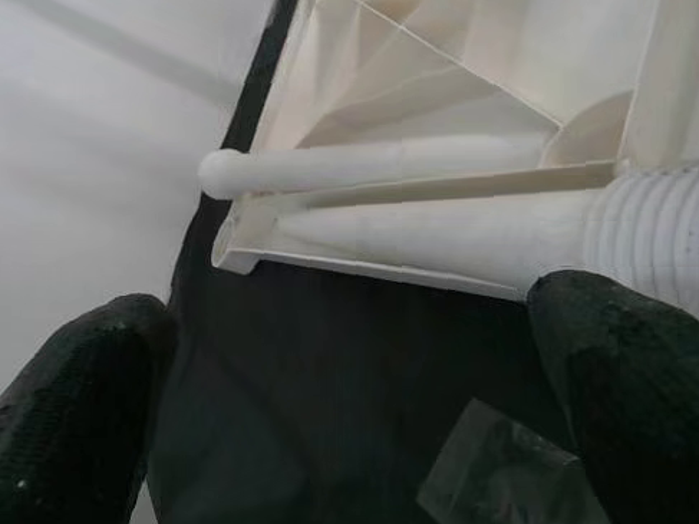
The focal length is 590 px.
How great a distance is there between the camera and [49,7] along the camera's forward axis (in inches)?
28.20

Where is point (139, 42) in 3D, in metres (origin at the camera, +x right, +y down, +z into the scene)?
(-0.281, -0.295, 0.762)

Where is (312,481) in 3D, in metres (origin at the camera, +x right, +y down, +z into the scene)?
(-0.028, 0.166, 0.446)

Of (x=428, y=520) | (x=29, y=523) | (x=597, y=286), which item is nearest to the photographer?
(x=29, y=523)

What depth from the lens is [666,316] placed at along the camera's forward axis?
0.08 meters

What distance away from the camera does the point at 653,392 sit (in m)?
0.07

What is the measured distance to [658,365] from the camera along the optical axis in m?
0.07

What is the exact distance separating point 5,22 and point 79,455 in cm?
81.9

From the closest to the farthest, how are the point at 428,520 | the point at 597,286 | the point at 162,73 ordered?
the point at 597,286 → the point at 428,520 → the point at 162,73

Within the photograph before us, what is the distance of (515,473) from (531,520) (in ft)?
0.07

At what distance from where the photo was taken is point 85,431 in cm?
6.7

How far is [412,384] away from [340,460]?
97mm

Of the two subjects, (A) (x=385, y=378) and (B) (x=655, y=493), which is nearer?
(B) (x=655, y=493)

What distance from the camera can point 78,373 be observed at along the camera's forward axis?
0.231 ft

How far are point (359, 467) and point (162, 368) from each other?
1.074 ft

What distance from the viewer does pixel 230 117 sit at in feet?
2.70

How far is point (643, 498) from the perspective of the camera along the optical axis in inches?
2.83

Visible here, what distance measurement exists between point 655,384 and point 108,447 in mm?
65

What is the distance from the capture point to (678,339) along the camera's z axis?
7.3 centimetres

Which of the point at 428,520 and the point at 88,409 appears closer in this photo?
the point at 88,409

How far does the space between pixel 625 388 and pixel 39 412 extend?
6.9 cm

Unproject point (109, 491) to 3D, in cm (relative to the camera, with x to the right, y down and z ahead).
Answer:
(-3.0, 2.8, 7.1)

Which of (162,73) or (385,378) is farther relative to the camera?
(162,73)
